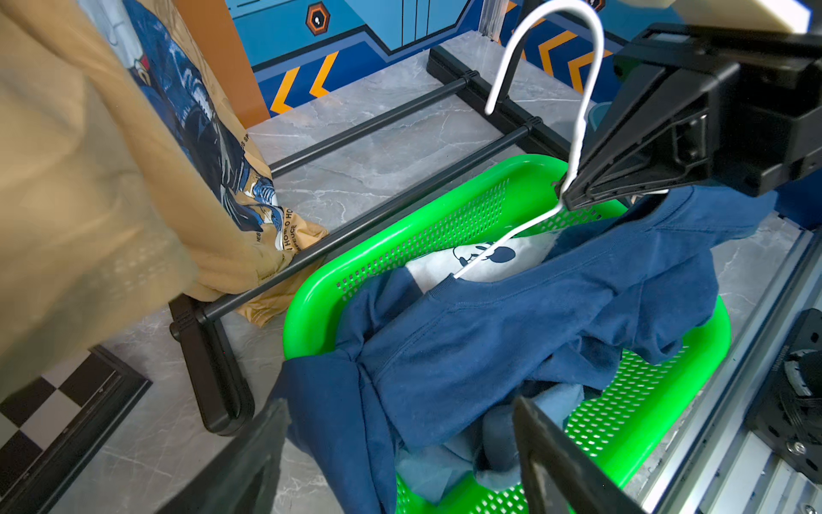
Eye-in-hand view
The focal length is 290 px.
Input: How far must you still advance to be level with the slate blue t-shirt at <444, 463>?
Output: 82 mm
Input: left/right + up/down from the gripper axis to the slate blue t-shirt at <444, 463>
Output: 36 mm right; 177 mm down
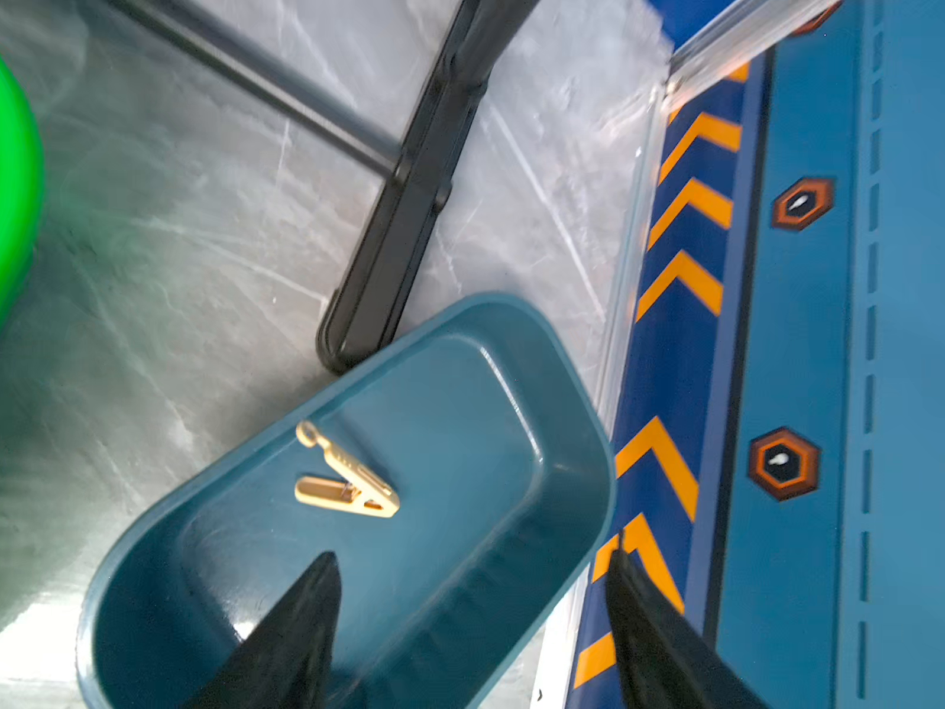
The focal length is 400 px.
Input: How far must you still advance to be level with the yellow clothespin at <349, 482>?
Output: 115 mm
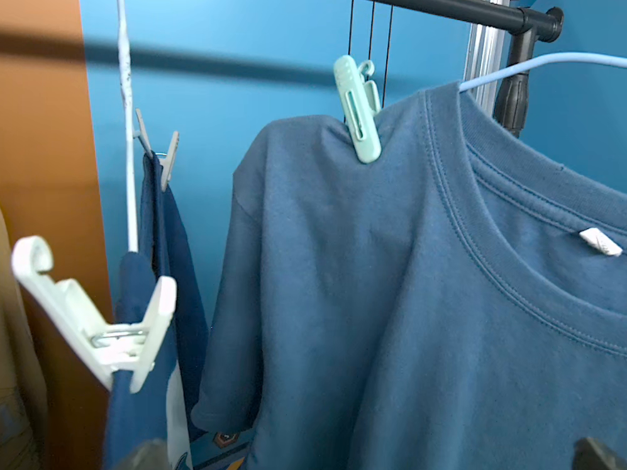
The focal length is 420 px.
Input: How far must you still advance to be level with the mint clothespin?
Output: 168 mm
